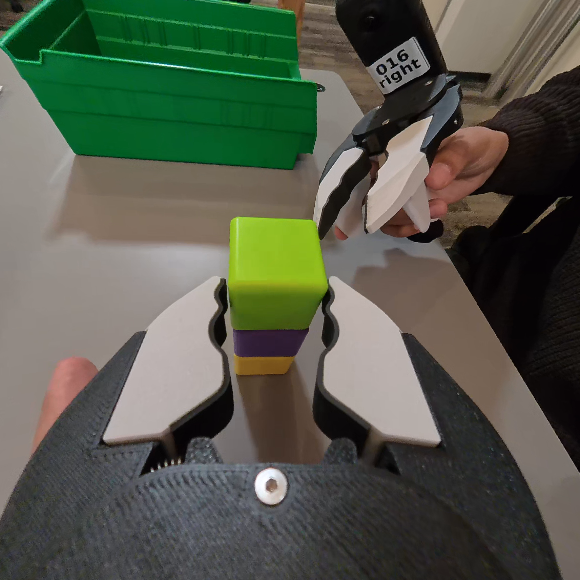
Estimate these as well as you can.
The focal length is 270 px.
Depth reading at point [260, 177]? 35.0 cm.
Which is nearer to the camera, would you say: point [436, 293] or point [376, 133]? Point [376, 133].
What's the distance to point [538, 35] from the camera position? 225.8 cm.
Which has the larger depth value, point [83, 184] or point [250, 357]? Point [83, 184].
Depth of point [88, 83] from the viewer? 25.5 cm.
